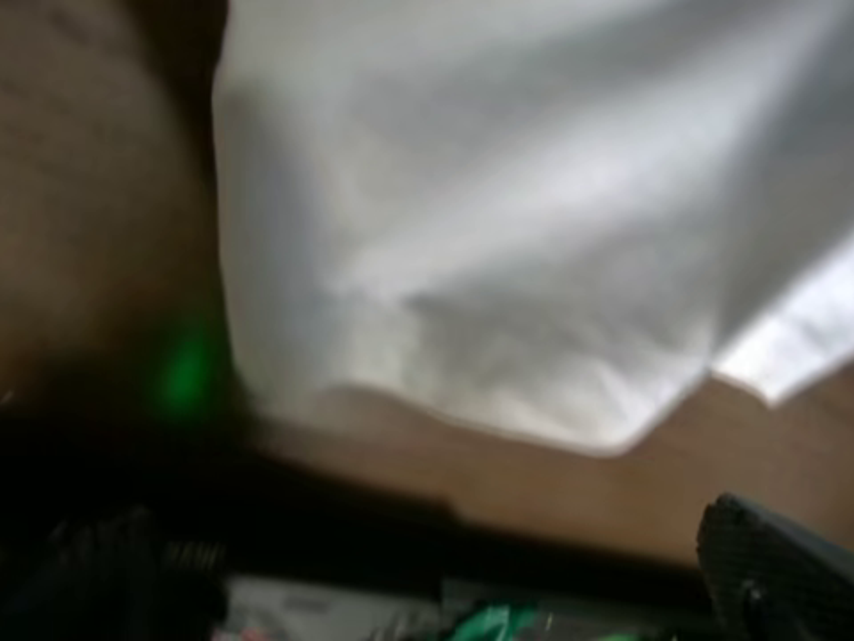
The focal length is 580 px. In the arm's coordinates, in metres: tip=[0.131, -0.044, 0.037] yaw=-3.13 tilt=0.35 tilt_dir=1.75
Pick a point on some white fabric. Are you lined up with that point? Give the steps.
White fabric: at (579, 202)
Where the gripper would land: (416, 313)
Error right in the image ≈ 0.031 m
Error up in the image ≈ 0.030 m
Image right, in the arm's axes = (cos(yaw), sin(yaw)) = (cos(-3.13), sin(-3.13)) = (-1.000, -0.012)
Image up, in the arm's axes = (-sin(yaw), cos(yaw)) = (0.012, -1.000)
Move = error right · image right + error up · image up = 0.031 · (-1.000, -0.012) + 0.030 · (0.012, -1.000) = (-0.031, -0.030) m
Target = tip + move = (0.131, -0.044) + (-0.031, -0.030) = (0.100, -0.074) m
Distance to move = √((-0.031)² + (-0.030)²) = 0.043 m
Lined up (within 0.02 m)? 0.043 ≥ 0.02, so no
